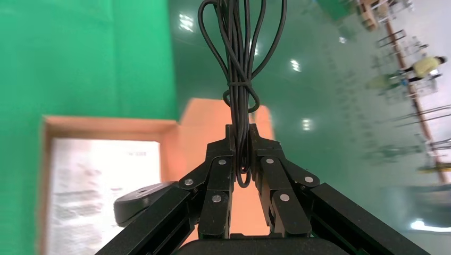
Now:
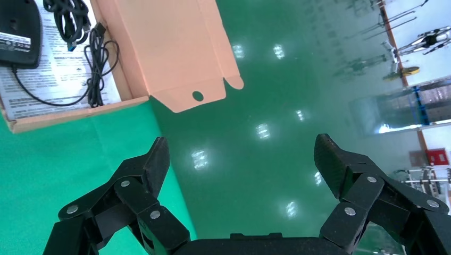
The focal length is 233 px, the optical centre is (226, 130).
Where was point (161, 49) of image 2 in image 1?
hidden
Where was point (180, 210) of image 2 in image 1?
out of view
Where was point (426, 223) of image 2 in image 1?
on the gripper
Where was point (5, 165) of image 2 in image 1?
out of view
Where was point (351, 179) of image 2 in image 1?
on the gripper
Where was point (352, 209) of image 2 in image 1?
on the gripper
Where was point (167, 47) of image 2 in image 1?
hidden
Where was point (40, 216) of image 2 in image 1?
out of view
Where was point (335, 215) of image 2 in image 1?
on the gripper
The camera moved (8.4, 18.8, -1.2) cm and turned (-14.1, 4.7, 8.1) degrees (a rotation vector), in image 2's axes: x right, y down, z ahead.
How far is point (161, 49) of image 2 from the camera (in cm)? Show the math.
Match in image 1: hidden, so can't triangulate
Depth ≈ 42.1 cm
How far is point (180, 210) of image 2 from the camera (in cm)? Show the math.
Match in image 1: out of view, so can't triangulate
Depth ≈ 44.8 cm
